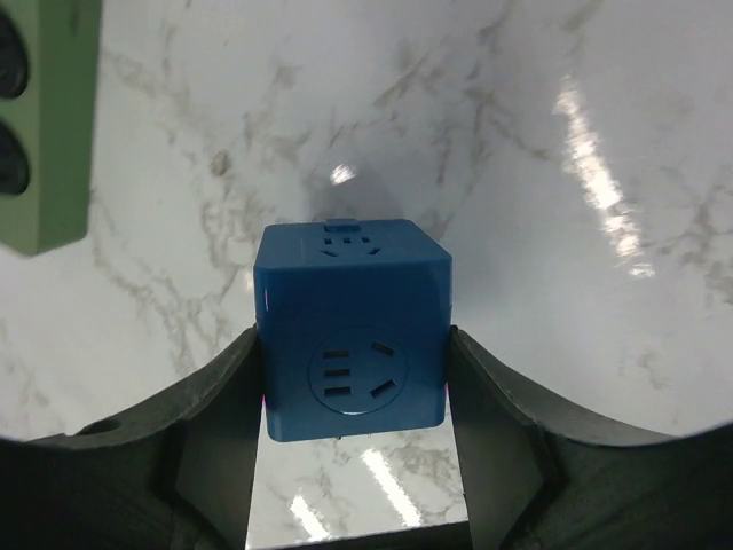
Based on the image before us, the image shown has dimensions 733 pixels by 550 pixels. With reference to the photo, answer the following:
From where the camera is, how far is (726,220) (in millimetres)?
154

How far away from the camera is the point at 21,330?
0.293 metres

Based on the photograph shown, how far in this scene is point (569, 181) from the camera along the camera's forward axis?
0.534ft

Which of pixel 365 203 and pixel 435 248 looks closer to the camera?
pixel 435 248

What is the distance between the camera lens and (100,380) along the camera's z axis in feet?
0.953

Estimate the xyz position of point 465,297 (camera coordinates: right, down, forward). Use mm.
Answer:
(43, 9, 193)

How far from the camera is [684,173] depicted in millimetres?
152

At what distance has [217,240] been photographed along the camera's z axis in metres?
0.218

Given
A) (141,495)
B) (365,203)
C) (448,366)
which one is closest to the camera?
(141,495)

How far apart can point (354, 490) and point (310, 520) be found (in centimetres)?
4.8

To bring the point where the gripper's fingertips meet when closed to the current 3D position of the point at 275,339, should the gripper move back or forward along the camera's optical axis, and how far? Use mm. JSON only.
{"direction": "back", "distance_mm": 18}

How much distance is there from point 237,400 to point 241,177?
4.89 inches

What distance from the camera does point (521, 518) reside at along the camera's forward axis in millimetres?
72

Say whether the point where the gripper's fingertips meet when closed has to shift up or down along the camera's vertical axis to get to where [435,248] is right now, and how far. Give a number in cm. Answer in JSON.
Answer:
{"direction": "up", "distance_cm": 3.0}

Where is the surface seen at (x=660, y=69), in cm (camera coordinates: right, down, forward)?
(9.5, -6.6, 14.2)

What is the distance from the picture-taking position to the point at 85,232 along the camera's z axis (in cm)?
23.8

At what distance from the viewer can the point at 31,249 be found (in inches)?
8.55

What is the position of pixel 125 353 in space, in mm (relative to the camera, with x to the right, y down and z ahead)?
(-146, 47, 272)

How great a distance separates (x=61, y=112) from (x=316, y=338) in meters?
0.160

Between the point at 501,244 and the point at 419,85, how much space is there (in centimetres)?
6.9

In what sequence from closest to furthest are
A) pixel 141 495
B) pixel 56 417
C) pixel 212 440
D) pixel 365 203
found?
1. pixel 141 495
2. pixel 212 440
3. pixel 365 203
4. pixel 56 417

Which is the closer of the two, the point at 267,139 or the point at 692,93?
the point at 692,93

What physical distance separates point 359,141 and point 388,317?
0.081m

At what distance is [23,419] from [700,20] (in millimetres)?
454

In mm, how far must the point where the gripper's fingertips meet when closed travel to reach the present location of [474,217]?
70

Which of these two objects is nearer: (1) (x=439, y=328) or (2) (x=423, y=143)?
(1) (x=439, y=328)

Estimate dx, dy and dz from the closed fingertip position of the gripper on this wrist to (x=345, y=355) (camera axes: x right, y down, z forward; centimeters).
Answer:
(-0.4, 0.3, -1.5)
